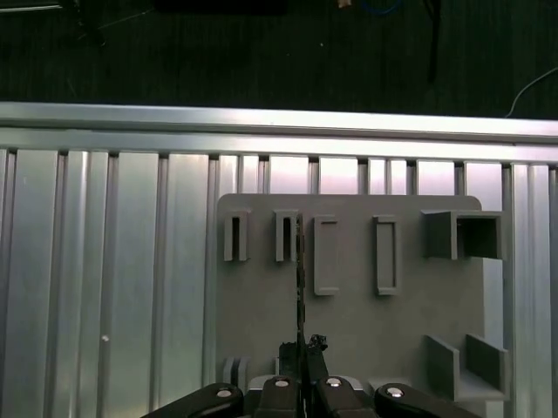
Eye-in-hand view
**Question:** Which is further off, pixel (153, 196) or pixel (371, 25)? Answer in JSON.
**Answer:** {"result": "pixel (371, 25)"}

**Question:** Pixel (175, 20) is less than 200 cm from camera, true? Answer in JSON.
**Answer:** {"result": true}

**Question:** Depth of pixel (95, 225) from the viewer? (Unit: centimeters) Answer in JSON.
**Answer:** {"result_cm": 26.7}

